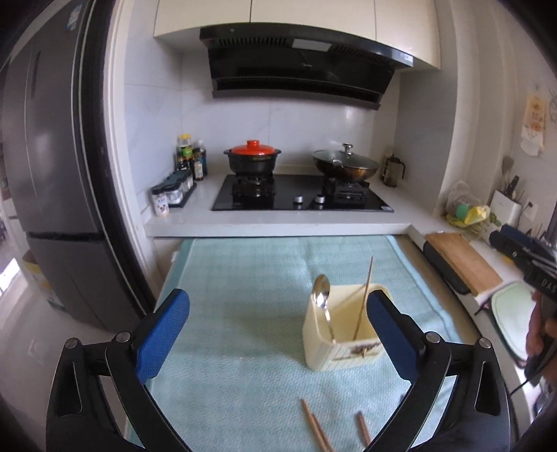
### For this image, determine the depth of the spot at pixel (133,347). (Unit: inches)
2.3 inches

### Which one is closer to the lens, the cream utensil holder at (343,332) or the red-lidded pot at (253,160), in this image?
the cream utensil holder

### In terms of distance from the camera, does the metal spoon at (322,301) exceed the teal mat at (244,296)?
no

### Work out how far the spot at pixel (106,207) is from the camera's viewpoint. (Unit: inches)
21.7 inches

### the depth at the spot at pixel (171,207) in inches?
30.7 inches

